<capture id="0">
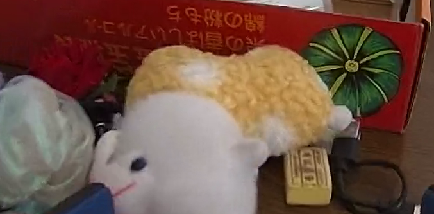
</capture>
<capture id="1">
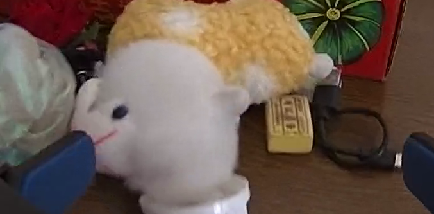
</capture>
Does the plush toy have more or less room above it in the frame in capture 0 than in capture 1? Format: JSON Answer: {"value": "more"}
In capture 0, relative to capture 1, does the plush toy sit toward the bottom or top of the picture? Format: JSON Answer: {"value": "bottom"}
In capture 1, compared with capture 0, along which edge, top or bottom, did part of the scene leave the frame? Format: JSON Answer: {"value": "top"}
